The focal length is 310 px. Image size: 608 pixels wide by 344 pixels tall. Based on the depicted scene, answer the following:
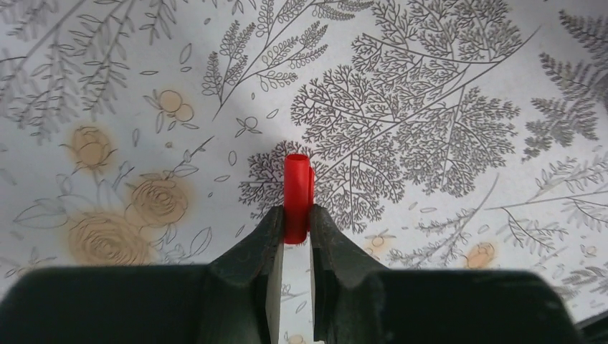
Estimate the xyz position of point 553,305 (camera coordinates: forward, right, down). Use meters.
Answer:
(0.031, 0.025, 0.013)

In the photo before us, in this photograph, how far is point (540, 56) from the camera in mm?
142

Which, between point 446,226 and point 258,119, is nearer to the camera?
point 258,119

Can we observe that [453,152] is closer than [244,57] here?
No

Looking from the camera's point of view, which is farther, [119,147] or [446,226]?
[446,226]

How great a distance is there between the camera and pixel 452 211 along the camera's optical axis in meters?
0.172

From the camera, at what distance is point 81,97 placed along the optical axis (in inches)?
5.25

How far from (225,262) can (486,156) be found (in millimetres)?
145

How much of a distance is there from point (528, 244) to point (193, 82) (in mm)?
210

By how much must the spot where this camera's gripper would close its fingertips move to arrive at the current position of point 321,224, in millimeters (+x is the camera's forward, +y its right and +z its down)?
(-36, 8, -1)

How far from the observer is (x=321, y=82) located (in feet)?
0.456

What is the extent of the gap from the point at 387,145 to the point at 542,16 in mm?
87

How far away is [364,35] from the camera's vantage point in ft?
0.435

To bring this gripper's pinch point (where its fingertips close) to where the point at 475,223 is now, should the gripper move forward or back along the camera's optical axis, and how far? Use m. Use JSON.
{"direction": "forward", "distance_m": 0.028}

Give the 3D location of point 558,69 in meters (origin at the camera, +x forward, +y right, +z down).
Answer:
(0.145, 0.120, -0.050)

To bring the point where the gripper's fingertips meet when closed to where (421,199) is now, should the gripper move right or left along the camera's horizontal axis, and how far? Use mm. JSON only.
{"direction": "right", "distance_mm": 65}

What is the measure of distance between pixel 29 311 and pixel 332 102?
0.128m

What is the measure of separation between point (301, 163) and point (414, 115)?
6.1 centimetres

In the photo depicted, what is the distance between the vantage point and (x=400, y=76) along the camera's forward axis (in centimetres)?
14.1

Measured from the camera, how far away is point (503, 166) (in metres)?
0.164

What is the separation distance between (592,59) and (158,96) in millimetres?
202

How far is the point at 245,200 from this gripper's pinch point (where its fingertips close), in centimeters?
3.1

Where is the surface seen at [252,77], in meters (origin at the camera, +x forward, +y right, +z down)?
(0.136, -0.024, -0.043)

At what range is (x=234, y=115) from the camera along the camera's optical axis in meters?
0.142

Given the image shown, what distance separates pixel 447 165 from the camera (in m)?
0.161
